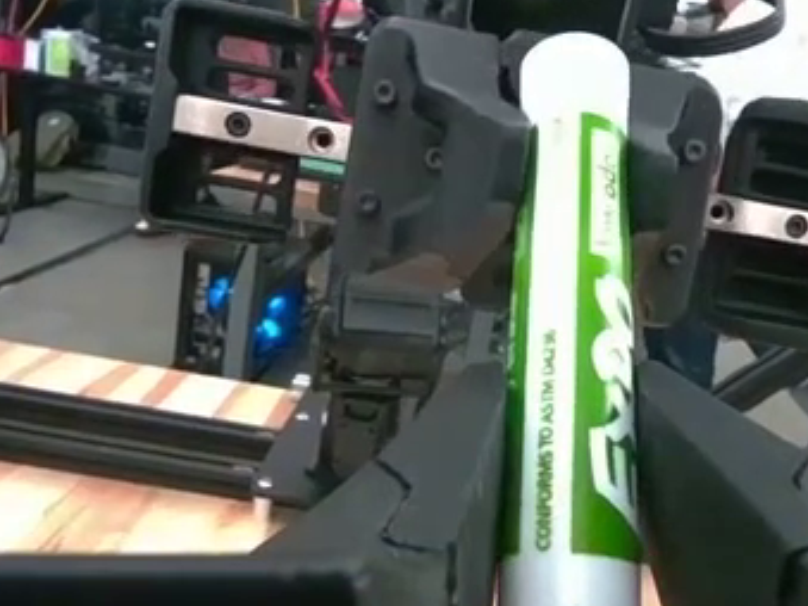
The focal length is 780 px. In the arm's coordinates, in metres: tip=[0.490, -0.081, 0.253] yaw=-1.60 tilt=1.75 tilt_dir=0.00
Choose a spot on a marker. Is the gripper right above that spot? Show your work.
Marker: at (566, 308)
Spot straight below the gripper: (572, 402)
Offset right in the image ≈ -0.004 m
Offset up in the image ≈ -0.006 m (measured parallel to the ground, though from here the point appears above the landing spot)
Image right, in the arm's axes = (cos(yaw), sin(yaw)) = (cos(-1.60), sin(-1.60)) = (-0.029, -1.000)
Image up, in the arm's axes = (-sin(yaw), cos(yaw)) = (1.000, -0.029)
Move = offset right × image right + offset up × image up = -0.004 × (-0.029, -1.000) + (-0.006) × (1.000, -0.029) = (-0.006, 0.004) m
Target = tip + move = (0.490, -0.081) + (-0.006, 0.004) = (0.484, -0.077) m
Length of the move = √((-0.006)² + 0.004²) = 0.007 m
Lined up (within 0.02 m)? 0.007 < 0.02, so yes
